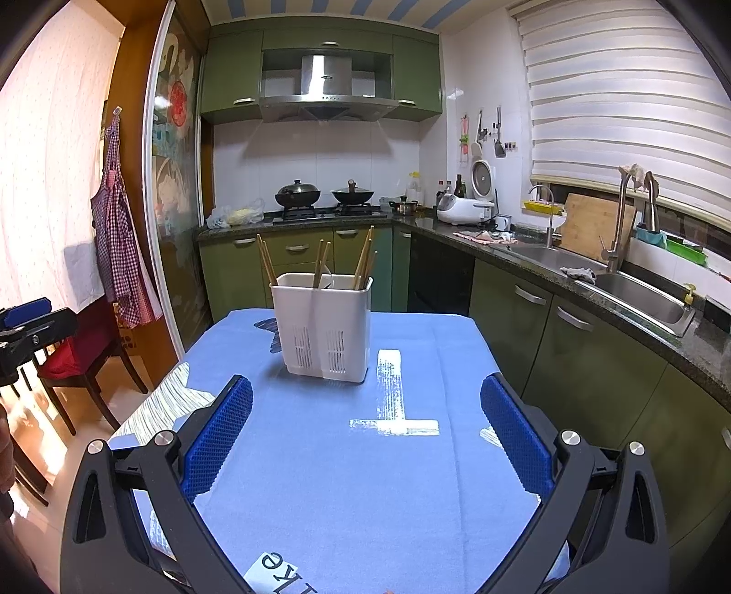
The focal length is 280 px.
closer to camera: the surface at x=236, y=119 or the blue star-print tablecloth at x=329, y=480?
the blue star-print tablecloth at x=329, y=480

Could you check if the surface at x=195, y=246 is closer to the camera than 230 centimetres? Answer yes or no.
yes

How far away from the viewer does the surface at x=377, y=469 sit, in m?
around 0.286 metres

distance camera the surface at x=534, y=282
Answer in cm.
around 74.5 centimetres

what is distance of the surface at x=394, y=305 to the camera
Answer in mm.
around 2000 millimetres

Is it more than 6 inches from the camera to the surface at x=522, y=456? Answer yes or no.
no

